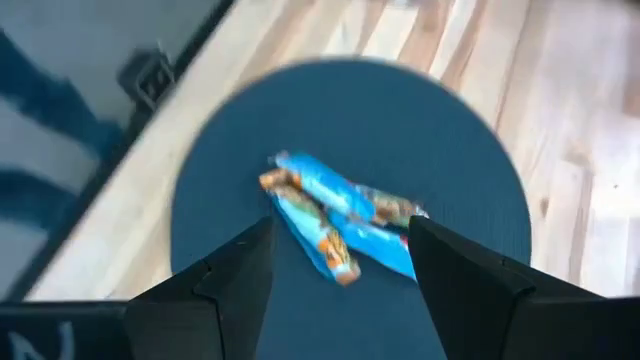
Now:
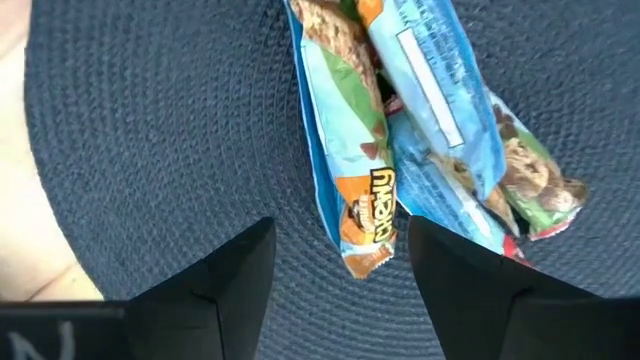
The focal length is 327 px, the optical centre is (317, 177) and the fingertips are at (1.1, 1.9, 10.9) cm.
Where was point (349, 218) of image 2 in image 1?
[329, 259]
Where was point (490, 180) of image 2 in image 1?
[366, 213]
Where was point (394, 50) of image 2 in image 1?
[313, 189]
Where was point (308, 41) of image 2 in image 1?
[281, 199]
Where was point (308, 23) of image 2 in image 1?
[279, 193]
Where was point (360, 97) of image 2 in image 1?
[309, 210]
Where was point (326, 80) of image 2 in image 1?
[293, 210]
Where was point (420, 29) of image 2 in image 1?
[317, 177]
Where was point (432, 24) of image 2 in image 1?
[319, 173]
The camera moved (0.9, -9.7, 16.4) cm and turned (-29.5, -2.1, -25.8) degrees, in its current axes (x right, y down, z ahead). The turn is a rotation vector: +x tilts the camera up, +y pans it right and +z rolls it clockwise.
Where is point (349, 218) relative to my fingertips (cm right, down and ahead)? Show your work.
Match in image 1: (329, 259)
Lens distortion: small
Corrected for the turn = (329, 259) rotated by (29.5, 2.1, 25.8) degrees = (342, 92)
Parallax in y = 92 - 218 = -126 px
Pixels from centre = 92 - 177 = -85 px
Depth = (focal length × move down - pixels from centre × move ahead) / parallax = (327 × (-9.7) - (-85) × 16.4) / (-126) = (-3171.9 - (-1394)) / (-126) = -1777.9 / (-126) = 14.1 cm
Right of the camera = (x - centre x) × depth / focal length = (349 - 317) × 14.1 / 327 = 1.4 cm
Down from the camera = (y - centre y) × depth / focal length = (218 - 177) × 14.1 / 327 = 1.8 cm
Offset = (right, down, depth) - fingertips = (1.4, 1.8, 14.1) - (1.1, 1.9, 10.9) = (0.3, -0.1, 3.2) cm
Would the fingertips close on that exact spot? no
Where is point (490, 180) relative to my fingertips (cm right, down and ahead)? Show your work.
Match in image 1: (366, 213)
Lens distortion: small
Corrected for the turn = (366, 213) rotated by (29.5, 2.1, 25.8) degrees = (399, 66)
Parallax in y = 66 - 180 = -114 px
Pixels from centre = 66 - 177 = -111 px
Depth = (focal length × move down - pixels from centre × move ahead) / parallax = (327 × (-9.7) - (-111) × 16.4) / (-114) = (-3171.9 - (-1820.4)) / (-114) = -1351.5 / (-114) = 11.9 cm
Right of the camera = (x - centre x) × depth / focal length = (490 - 317) × 11.9 / 327 = 6.3 cm
Down from the camera = (y - centre y) × depth / focal length = (180 - 177) × 11.9 / 327 = 0.1 cm
Offset = (right, down, depth) - fingertips = (6.3, 0.1, 11.9) - (1.1, 1.9, 10.9) = (5.2, -1.8, 1.0) cm
Would the fingertips close on that exact spot? no
